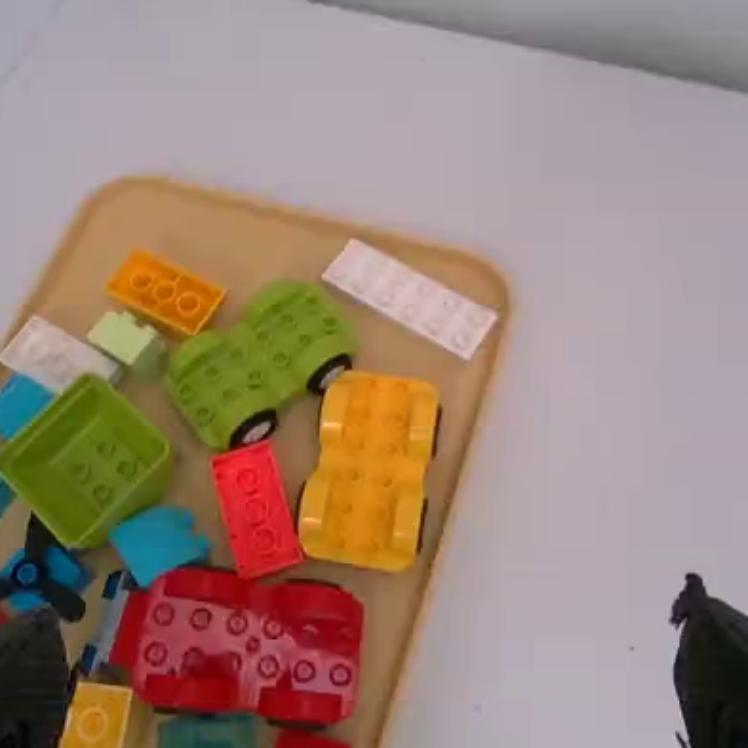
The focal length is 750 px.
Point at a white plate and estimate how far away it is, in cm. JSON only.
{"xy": [410, 301], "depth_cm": 40.7}
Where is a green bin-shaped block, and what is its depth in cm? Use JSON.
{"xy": [88, 463], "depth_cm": 36.6}
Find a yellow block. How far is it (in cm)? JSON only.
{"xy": [96, 728], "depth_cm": 31.8}
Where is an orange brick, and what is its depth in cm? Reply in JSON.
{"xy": [166, 294], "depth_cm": 40.9}
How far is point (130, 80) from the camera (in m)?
0.51
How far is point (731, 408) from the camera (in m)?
0.38
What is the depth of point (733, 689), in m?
0.08
